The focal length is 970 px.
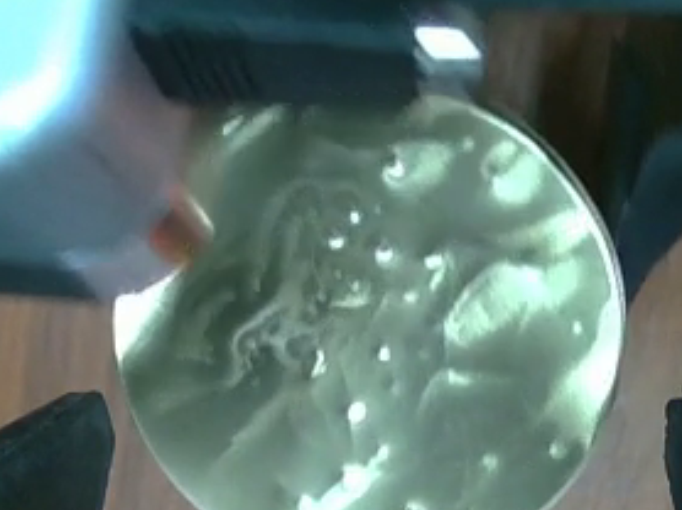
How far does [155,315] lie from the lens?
15.7 cm

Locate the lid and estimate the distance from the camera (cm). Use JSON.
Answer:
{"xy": [371, 339], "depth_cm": 15.1}

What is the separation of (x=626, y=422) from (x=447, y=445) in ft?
0.30

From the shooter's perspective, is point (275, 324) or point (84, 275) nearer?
point (84, 275)

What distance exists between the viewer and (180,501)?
0.25 m

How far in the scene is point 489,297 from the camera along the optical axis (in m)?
0.15

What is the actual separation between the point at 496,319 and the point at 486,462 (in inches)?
0.93

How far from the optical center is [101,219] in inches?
2.28

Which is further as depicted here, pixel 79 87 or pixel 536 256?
pixel 536 256

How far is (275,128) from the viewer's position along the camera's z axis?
0.15 m

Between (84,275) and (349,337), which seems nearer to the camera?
(84,275)

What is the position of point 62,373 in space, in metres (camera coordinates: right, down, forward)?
(-0.070, 0.030, 0.244)

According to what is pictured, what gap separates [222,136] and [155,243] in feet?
0.29

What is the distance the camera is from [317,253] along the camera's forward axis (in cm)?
15.0

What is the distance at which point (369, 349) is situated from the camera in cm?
15.1

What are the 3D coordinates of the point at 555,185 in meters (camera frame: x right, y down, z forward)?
(0.032, -0.010, 0.143)

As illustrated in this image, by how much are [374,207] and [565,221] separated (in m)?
0.03

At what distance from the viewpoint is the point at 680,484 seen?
0.435 ft
